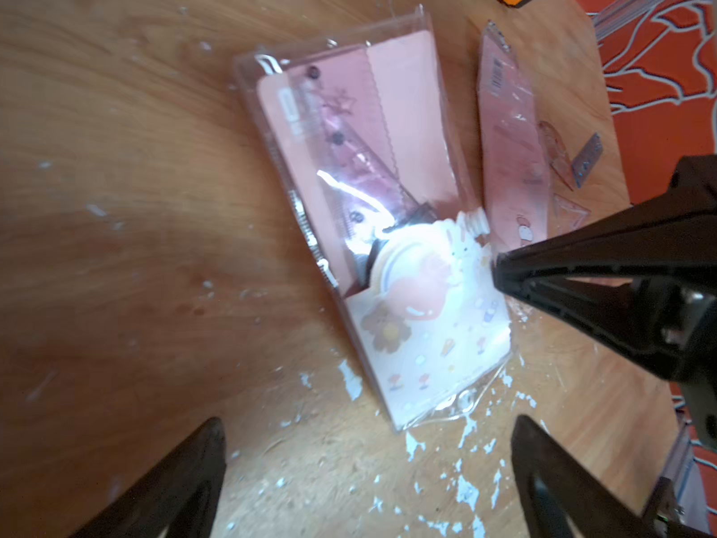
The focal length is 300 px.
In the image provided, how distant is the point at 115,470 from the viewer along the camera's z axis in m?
0.10

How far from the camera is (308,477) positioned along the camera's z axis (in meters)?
0.13

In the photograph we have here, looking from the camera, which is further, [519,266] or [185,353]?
[519,266]

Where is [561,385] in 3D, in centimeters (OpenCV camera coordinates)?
(19.0, 10.2, 28.0)

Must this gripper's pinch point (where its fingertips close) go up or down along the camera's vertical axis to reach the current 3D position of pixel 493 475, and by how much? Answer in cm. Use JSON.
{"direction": "down", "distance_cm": 8.3}

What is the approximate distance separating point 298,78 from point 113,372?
121 millimetres

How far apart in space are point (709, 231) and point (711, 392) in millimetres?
57

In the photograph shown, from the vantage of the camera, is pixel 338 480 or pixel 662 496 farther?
pixel 662 496

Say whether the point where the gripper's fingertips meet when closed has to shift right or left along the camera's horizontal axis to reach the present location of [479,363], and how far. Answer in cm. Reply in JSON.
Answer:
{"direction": "right", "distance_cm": 6.7}

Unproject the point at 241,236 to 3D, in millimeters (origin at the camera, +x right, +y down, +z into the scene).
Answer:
(-50, -13, 131)

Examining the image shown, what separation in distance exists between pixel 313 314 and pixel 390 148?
0.08 metres

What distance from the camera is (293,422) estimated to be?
0.13 meters

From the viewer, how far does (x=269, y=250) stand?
137 mm

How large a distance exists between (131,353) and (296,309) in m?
0.06

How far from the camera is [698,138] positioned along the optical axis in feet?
1.64

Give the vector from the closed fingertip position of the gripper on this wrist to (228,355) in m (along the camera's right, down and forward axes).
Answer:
(-0.054, -0.016, 0.026)

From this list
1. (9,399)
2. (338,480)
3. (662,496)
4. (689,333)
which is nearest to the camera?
(9,399)

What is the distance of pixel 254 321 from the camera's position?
5.11 inches

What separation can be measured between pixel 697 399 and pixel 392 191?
5.80 inches

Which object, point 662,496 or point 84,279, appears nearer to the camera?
point 84,279

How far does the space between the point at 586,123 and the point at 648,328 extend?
45.0cm

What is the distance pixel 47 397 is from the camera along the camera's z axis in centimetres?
9.3

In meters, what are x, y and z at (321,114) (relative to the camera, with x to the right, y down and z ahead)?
(-0.015, -0.061, 0.126)

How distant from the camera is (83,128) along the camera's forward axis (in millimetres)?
105

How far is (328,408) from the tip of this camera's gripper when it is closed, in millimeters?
52

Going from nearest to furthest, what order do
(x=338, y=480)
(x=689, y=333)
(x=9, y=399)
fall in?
1. (x=9, y=399)
2. (x=689, y=333)
3. (x=338, y=480)

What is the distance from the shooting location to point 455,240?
0.15 meters
